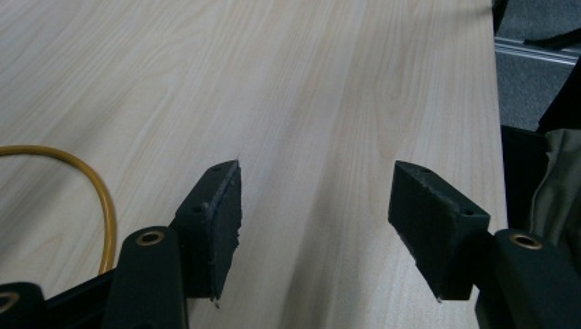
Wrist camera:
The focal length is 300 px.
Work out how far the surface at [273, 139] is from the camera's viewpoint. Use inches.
About 8 in.

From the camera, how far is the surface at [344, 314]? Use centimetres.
The depth is 14 cm.

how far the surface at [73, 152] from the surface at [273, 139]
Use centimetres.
13 cm or so.

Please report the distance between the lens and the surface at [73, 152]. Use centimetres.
Approximately 19 cm.

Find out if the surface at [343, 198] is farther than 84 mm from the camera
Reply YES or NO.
YES.

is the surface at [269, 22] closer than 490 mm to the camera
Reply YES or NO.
YES.

